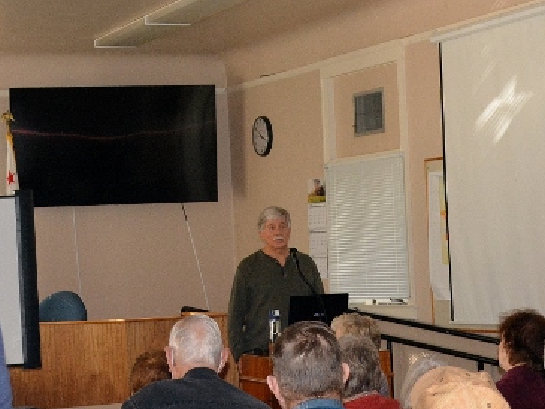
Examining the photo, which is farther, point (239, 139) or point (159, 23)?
point (239, 139)

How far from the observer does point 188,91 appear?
35.5 feet

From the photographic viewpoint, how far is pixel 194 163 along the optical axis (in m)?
10.9

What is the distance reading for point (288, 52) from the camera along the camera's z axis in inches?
401

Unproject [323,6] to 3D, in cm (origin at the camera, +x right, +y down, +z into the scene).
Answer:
(38, -150, 900)

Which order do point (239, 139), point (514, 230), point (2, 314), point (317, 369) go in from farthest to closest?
point (239, 139), point (514, 230), point (2, 314), point (317, 369)

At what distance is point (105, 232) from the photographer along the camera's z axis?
1087cm

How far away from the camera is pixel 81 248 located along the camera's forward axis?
10.8m

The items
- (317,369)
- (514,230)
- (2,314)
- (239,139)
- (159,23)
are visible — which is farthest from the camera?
(239,139)

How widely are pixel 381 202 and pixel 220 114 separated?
2809 millimetres

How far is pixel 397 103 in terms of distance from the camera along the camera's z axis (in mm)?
8765

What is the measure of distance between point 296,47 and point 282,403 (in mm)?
7374

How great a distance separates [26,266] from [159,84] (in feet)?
20.3

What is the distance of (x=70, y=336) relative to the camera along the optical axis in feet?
22.5

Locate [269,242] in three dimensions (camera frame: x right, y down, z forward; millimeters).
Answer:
(-20, 248, 7731)

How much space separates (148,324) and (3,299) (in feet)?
7.65

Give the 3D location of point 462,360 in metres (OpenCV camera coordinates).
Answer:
(1.28, 1.05, 8.08)

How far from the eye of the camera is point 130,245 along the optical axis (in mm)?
10954

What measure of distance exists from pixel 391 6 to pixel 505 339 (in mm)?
4713

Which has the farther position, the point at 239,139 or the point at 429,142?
the point at 239,139

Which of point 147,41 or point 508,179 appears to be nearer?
point 508,179

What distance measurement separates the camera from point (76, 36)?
9844 millimetres

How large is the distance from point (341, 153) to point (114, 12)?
2129 mm
